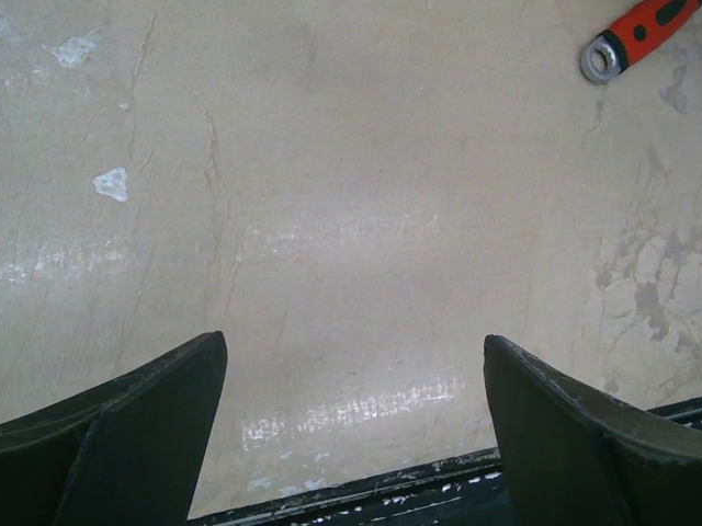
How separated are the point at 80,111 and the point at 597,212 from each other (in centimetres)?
33.8

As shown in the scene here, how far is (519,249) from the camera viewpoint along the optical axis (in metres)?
0.322

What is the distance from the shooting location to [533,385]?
0.100 m

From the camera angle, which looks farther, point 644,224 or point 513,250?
point 644,224

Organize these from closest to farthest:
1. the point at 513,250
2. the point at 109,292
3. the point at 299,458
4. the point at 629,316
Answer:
1. the point at 109,292
2. the point at 299,458
3. the point at 513,250
4. the point at 629,316

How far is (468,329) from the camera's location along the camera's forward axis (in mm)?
308

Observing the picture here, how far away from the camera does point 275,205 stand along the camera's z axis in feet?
0.900

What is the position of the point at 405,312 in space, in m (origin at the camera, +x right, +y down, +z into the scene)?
(0.034, 0.031, 0.295)

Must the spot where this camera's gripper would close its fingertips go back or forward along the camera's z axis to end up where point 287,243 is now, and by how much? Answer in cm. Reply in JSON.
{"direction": "forward", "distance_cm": 12.7}

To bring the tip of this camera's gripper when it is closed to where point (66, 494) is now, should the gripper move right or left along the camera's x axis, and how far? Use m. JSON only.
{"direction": "left", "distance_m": 0.043}

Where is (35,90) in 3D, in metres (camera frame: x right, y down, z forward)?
(-0.157, -0.086, 0.242)

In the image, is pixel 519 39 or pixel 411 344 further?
pixel 519 39

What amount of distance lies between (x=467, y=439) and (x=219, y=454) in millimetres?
154

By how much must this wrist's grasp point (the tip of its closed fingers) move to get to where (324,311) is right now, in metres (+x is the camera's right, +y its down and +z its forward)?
(-0.016, 0.004, 0.132)

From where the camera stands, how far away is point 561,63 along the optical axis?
33.9cm

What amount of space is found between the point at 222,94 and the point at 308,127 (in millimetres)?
51

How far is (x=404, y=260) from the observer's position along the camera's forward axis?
0.972ft

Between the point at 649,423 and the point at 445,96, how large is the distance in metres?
0.270

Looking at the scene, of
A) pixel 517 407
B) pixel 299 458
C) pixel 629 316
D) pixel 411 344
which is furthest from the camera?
pixel 629 316

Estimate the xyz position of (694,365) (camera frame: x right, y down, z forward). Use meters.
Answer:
(0.280, 0.084, 0.367)

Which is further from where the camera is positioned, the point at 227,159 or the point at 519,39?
the point at 519,39

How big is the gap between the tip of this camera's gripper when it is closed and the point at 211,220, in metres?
0.147

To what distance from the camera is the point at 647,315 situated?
354 mm

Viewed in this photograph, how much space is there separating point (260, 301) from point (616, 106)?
30.5 cm

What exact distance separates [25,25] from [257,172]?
13.0cm

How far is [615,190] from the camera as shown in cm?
35.0

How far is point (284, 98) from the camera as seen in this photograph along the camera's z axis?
0.278 meters
